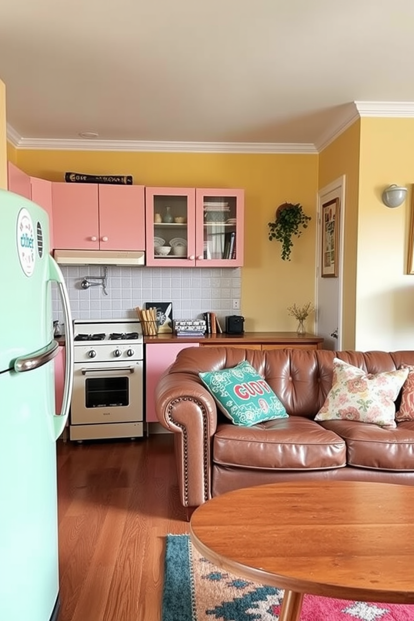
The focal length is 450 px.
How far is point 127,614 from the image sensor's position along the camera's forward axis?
1.72 meters

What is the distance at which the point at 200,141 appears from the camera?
4.06 meters

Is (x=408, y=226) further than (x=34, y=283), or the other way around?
(x=408, y=226)

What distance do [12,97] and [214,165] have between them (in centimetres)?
179

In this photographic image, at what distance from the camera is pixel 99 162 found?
13.5 feet

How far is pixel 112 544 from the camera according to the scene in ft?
7.16

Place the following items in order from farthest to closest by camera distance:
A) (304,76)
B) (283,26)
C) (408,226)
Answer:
(408,226) > (304,76) > (283,26)

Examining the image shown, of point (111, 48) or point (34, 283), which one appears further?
point (111, 48)

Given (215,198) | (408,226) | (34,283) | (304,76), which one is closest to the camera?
(34,283)

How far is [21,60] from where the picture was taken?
8.44 feet

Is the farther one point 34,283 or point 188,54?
point 188,54

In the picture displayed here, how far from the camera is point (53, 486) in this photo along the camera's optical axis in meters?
1.66

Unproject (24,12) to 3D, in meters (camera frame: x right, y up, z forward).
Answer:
(-0.86, 1.41, 2.12)

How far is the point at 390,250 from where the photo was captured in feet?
10.9

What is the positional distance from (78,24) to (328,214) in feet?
8.22

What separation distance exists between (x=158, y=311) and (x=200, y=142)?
1594 mm

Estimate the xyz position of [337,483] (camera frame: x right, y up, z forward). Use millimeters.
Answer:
(517, -690, 1776)

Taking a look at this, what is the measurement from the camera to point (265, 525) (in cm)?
142

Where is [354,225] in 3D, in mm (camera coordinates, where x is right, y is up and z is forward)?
(1116, 638, 3371)

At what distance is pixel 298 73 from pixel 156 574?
9.35ft

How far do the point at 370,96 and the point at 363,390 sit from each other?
80.1 inches

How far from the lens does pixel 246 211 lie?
4.21 meters

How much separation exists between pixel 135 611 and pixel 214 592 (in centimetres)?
32
